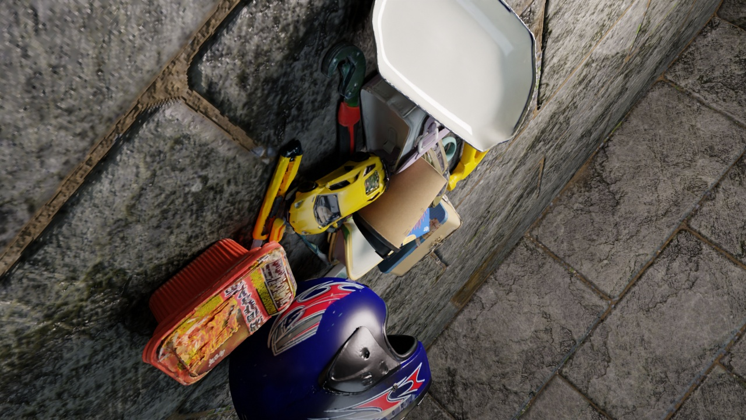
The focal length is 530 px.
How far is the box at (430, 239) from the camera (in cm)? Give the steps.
Edge pixels: (383, 273), (454, 208)
Real size parallel to the image plane ~ 17.6 cm
Apparent size = sqrt((454 - 383)**2 + (273 - 208)**2) = 96 px
Depth = focal length * real size / apparent size = 530 * 17.6 / 96 = 97.2 cm
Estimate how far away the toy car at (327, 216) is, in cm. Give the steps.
Edge pixels: (286, 224), (337, 201)
Real size parallel to the image plane ~ 7.6 cm
Apparent size = sqrt((337 - 286)**2 + (224 - 201)**2) = 56 px
Depth = focal length * real size / apparent size = 530 * 7.6 / 56 = 71.9 cm
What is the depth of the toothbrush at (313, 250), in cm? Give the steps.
Edge pixels: (297, 234), (330, 264)
Real size parallel to the image plane ~ 7.0 cm
Apparent size = sqrt((330 - 297)**2 + (264 - 234)**2) = 45 px
Depth = focal length * real size / apparent size = 530 * 7.0 / 45 = 82.4 cm
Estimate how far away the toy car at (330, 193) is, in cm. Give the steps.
Edge pixels: (287, 222), (384, 167)
Real size parallel to the image plane ~ 14.2 cm
Apparent size = sqrt((384 - 287)**2 + (222 - 167)**2) = 112 px
Depth = focal length * real size / apparent size = 530 * 14.2 / 112 = 67.2 cm
